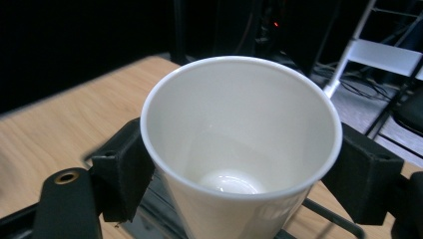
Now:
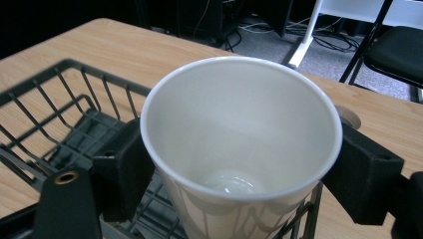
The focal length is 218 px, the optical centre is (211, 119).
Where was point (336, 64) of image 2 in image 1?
[362, 110]
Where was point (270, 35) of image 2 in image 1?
hidden
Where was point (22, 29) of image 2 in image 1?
[80, 51]
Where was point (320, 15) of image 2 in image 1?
[349, 61]
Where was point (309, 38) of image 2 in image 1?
[336, 81]
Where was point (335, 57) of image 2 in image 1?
[361, 103]
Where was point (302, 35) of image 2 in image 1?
[329, 77]
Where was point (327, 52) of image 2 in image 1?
[353, 97]
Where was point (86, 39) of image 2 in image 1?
[143, 75]
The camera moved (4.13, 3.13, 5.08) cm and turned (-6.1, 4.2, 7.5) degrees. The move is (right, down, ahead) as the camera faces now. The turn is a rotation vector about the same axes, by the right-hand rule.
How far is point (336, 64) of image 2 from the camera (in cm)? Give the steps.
In image 1: (362, 110)
Lens distortion: small
Corrected for the turn = (362, 110) rotated by (6.1, -4.2, -7.5) degrees = (338, 69)
Shift in y = 69 − 64 = 5 px, too small to triangulate
Estimated depth ≈ 149.6 cm
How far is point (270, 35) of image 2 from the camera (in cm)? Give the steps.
In image 1: hidden, so can't triangulate
Estimated depth ≈ 178.3 cm
